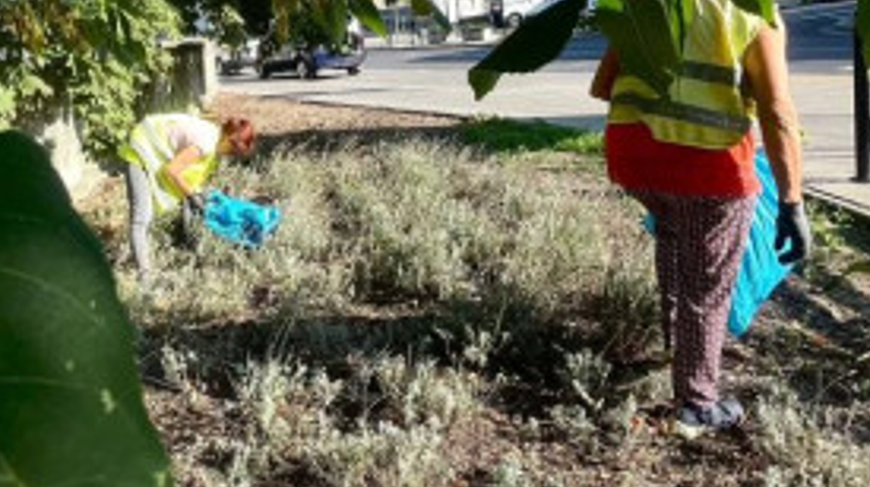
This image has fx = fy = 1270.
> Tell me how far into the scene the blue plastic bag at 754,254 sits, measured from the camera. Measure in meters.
4.796 m
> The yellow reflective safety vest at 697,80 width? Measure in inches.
19.0 in
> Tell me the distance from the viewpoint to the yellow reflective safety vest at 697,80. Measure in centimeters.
398.8 cm
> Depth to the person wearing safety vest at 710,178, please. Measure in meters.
4.095 m
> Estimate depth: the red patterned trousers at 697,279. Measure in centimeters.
423.0 cm
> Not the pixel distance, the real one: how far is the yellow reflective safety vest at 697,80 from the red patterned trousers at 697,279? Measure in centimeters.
70.4 cm
